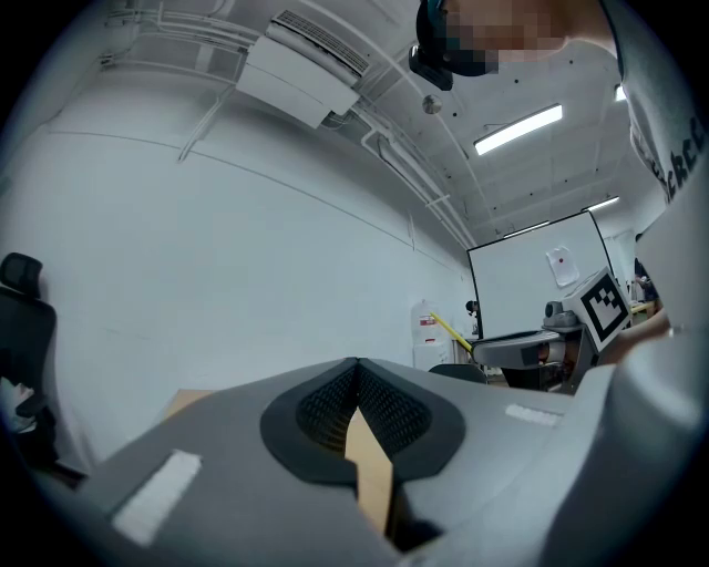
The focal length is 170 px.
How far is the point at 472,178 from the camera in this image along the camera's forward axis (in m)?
2.52

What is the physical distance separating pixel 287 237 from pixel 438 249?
268.5 centimetres

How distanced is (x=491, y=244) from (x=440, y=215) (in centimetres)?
134.6

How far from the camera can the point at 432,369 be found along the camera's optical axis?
100.2 cm

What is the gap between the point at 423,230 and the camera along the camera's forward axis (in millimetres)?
2576

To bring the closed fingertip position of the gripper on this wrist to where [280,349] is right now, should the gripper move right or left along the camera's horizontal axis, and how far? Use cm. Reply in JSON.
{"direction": "left", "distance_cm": 42.2}

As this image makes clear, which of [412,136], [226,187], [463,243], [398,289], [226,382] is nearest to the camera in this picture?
[226,382]

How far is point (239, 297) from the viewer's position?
0.77m

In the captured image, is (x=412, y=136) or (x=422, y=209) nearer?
(x=412, y=136)

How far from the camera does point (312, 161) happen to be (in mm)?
1329

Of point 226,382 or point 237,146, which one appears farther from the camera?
point 237,146

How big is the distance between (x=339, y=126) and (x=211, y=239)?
1.59 metres

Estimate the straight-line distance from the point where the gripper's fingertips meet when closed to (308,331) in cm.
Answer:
96.2

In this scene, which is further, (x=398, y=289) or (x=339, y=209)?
(x=398, y=289)

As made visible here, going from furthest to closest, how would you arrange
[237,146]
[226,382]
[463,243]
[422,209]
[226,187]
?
[463,243]
[422,209]
[237,146]
[226,187]
[226,382]

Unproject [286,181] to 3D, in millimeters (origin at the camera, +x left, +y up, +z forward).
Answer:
(518, 754, 1103)

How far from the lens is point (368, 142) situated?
4.518ft

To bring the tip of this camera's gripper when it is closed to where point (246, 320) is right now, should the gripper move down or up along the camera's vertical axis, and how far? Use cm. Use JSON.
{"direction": "down", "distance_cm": 15.5}

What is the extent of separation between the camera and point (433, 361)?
145.9 cm

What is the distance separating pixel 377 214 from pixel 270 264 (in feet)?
4.29

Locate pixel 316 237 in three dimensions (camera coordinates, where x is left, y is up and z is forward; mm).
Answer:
(282, 316, 1182)

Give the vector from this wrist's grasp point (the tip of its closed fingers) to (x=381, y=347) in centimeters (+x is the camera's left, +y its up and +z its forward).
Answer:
(-22.1, -52.1, 126.5)

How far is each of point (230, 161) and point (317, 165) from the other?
0.76 meters

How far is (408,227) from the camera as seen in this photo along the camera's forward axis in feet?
7.29

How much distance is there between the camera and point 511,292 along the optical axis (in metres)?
1.02

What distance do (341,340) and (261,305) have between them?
58.2 centimetres

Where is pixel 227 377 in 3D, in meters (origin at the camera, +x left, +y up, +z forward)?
(0.622, -0.472, 0.634)
